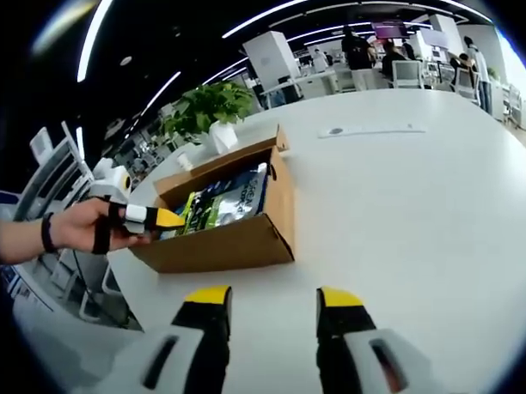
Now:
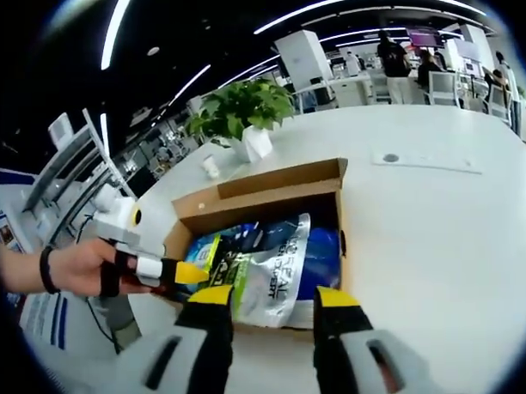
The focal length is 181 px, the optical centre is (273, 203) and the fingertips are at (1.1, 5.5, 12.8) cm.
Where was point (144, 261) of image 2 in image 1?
[132, 207]
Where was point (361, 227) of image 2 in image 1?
[305, 189]
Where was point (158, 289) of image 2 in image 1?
[143, 240]
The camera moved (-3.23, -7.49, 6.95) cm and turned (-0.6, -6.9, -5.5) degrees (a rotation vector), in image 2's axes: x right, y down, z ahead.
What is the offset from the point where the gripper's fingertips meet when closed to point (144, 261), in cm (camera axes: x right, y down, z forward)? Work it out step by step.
Same point in image 1: (132, 207)
Lens distortion: too large to triangulate
Estimated depth ≈ 16.6 cm
Right of the camera ≈ -15.1 cm
Down from the camera ≈ 6.8 cm
Offset = (right, down, depth) - fingertips = (-15.1, 6.8, 16.6) - (1.1, 5.5, 12.8) = (-16.2, 1.3, 3.8) cm
Between the fingers? no
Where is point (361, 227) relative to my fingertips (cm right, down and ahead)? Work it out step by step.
Same point in image 1: (305, 189)
Lens distortion: too large to triangulate
Estimated depth ≈ 25.4 cm
Right of the camera ≈ 13.5 cm
Down from the camera ≈ 3.7 cm
Offset = (right, down, depth) - fingertips = (13.5, 3.7, 25.4) - (1.1, 5.5, 12.8) = (12.4, -1.8, 12.6) cm
Between the fingers? no
